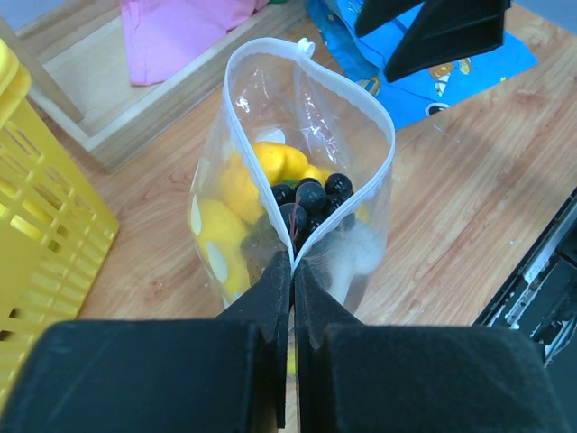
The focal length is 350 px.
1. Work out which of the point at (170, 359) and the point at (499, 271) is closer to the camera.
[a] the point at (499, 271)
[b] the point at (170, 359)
b
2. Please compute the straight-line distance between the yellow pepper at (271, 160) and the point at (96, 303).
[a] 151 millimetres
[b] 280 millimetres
b
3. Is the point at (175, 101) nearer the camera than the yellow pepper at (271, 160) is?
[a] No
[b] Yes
a
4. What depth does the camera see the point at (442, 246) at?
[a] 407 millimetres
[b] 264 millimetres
a
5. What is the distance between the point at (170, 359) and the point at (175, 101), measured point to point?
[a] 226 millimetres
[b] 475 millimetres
b
